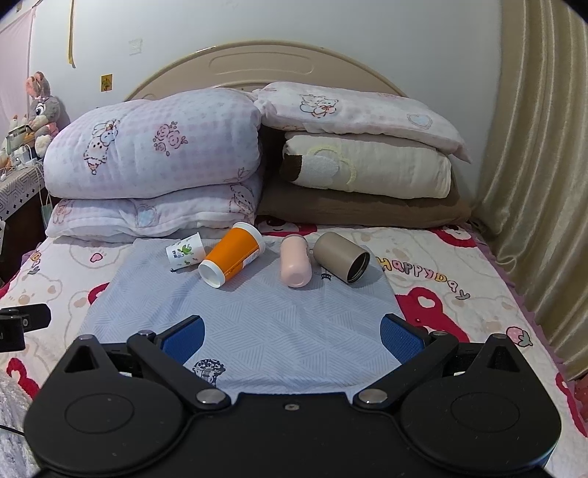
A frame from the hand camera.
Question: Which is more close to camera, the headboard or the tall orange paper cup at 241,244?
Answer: the tall orange paper cup

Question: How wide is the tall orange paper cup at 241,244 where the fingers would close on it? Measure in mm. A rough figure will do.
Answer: 70 millimeters

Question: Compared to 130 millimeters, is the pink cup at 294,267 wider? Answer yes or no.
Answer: no

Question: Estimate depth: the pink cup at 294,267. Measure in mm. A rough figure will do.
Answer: 510 millimeters

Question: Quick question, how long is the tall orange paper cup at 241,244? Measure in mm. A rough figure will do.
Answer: 150 millimeters

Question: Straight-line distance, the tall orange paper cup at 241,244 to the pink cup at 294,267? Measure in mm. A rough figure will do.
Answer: 119 millimeters

